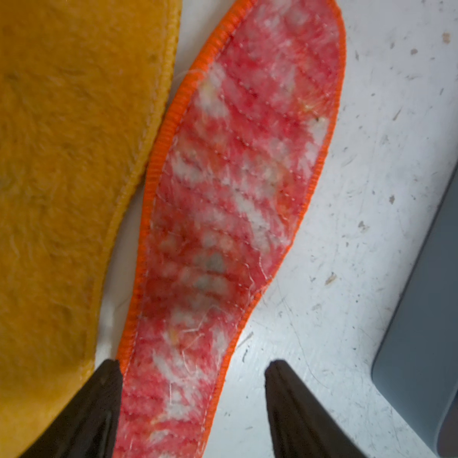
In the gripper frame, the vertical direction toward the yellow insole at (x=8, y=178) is up.
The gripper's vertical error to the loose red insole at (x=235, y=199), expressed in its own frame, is 5.0 cm up.
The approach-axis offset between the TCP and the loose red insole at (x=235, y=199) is 3.8 cm.
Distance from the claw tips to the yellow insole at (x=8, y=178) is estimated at 8.8 cm.
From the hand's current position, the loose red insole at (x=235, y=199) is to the right.
